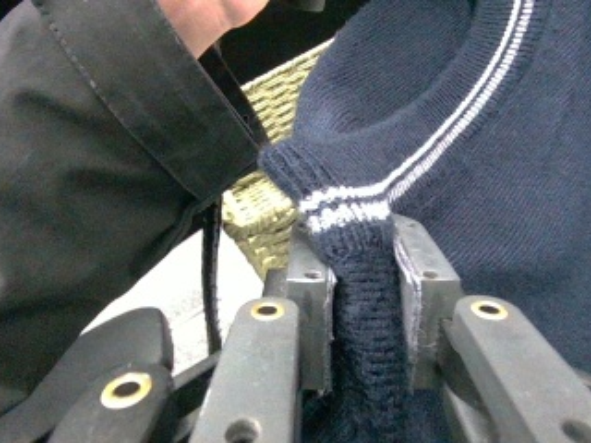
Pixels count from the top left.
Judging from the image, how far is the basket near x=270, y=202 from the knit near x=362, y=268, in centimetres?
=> approx 17.5 cm
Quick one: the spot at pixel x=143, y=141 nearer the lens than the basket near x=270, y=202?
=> yes
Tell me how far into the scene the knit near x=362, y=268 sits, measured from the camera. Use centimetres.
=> Its depth is about 9.1 cm.
